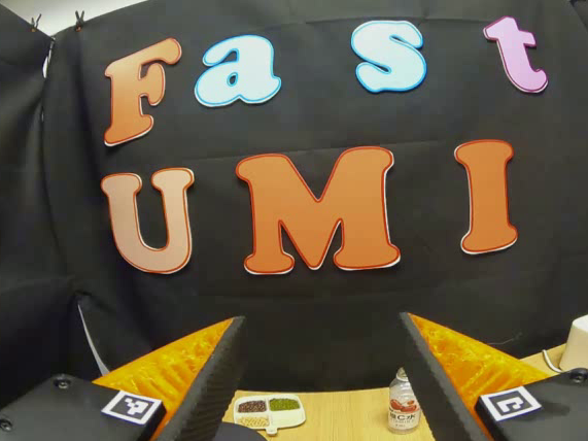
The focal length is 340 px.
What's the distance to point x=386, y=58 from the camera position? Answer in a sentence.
Point x=386, y=58 lies at roughly 72 cm from the camera.
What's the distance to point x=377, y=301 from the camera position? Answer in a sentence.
Point x=377, y=301 lies at roughly 76 cm from the camera.
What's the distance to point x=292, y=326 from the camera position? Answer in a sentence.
Point x=292, y=326 lies at roughly 80 cm from the camera.
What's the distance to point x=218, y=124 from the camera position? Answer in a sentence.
Point x=218, y=124 lies at roughly 80 cm from the camera.
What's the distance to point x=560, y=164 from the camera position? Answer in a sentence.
Point x=560, y=164 lies at roughly 62 cm from the camera.
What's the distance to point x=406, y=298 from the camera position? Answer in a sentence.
Point x=406, y=298 lies at roughly 75 cm from the camera.
